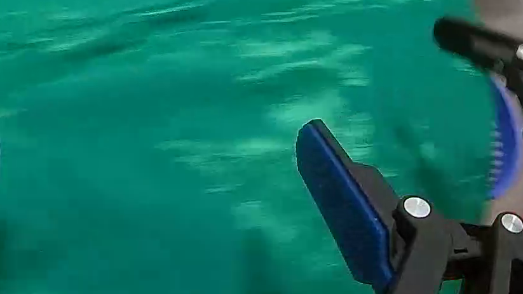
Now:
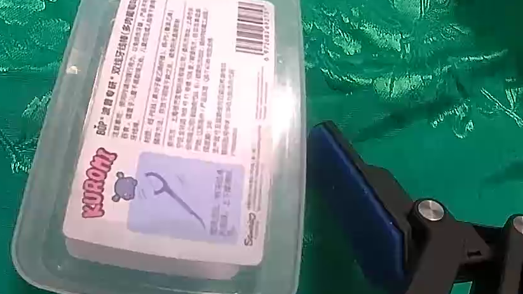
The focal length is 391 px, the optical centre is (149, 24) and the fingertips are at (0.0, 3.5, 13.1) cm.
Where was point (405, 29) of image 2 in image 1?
[93, 3]
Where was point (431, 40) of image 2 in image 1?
[115, 7]
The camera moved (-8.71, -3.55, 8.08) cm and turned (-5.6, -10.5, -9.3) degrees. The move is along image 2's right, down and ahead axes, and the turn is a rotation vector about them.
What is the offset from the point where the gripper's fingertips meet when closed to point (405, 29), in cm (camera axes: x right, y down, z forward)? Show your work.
Match in image 1: (93, 3)
Lens distortion: too large to triangulate
Depth by eye: about 13.3 cm
Right of the camera: about 10.3 cm
Down from the camera: about 0.2 cm
Offset = (right, down, depth) - fingertips = (10.3, 0.2, 13.3) - (0.0, 3.5, 13.1) = (10.3, -3.3, 0.2) cm
Between the fingers? no
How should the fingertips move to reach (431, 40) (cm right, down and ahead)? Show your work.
Match in image 1: (115, 7)
Lens distortion: too large to triangulate
Depth by eye: about 13.0 cm
Right of the camera: about 11.6 cm
Down from the camera: about 0.7 cm
Offset = (right, down, depth) - fingertips = (11.6, 0.7, 13.0) - (0.0, 3.5, 13.1) = (11.6, -2.8, -0.1) cm
Between the fingers? no
